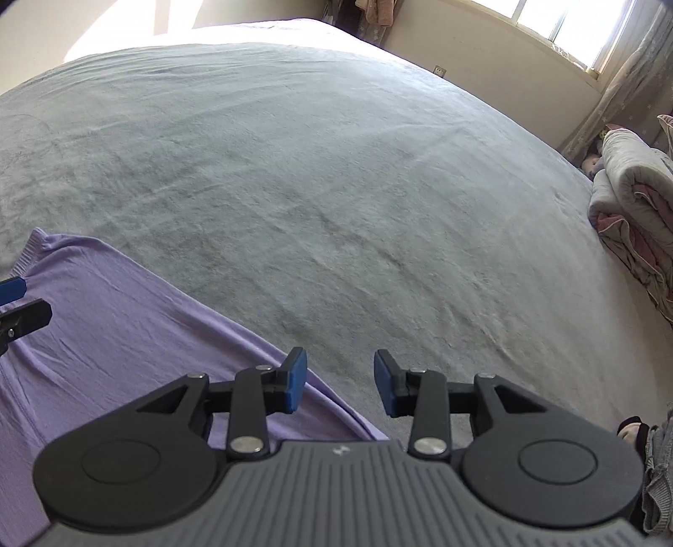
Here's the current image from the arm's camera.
The distance between the camera and the spot at 231,152 comes out to 14.4 inches.
The bed at 337,189 appears at a camera distance of 14.6 inches.
The scene depth at the spot at 123,187 is 11.3 inches.
In this image, the depth of the spot at 409,343 is roughly 10.5 inches.
Between the spot at 581,192 and the spot at 362,192, the one more in the foreground is the spot at 362,192.
